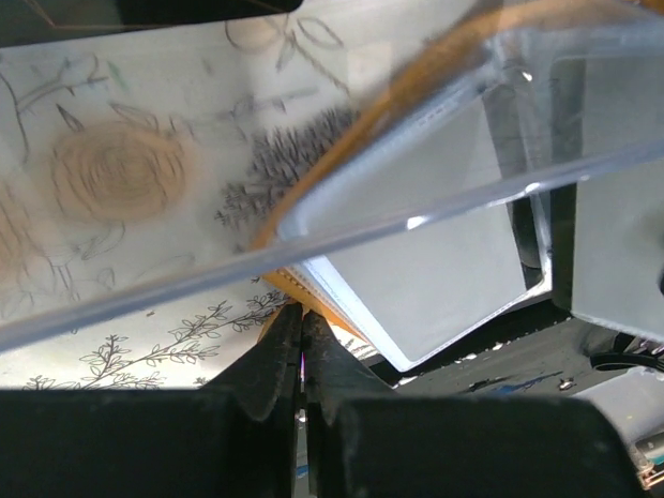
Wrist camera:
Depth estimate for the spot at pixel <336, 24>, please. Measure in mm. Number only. 91
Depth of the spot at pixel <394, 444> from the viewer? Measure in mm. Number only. 31
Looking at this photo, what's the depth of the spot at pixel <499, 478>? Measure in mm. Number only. 30
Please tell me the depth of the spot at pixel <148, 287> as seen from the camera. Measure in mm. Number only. 120
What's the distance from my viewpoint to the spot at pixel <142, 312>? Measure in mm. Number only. 126
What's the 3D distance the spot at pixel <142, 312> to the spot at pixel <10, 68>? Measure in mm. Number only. 71
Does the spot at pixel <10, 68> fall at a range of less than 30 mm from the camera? No
